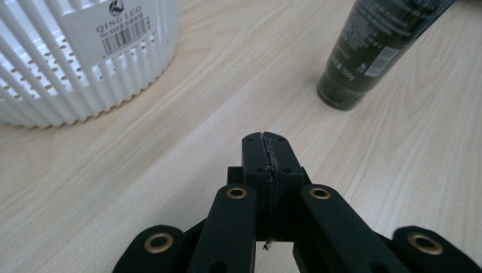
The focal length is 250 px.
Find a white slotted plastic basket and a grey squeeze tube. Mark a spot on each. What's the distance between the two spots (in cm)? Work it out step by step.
White slotted plastic basket: at (88, 49), depth ≈ 12.2 cm
Grey squeeze tube: at (387, 23), depth ≈ 13.1 cm
Gap across the image ≈ 15.5 cm
Depth gap = 13.1 - 12.2 = 0.9 cm
Total distance = √(gap across the image² + depth gap²) = √(15.5² + 0.9²) = 15.5 cm
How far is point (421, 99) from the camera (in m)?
0.216
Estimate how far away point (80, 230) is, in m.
0.129
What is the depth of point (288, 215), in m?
0.081
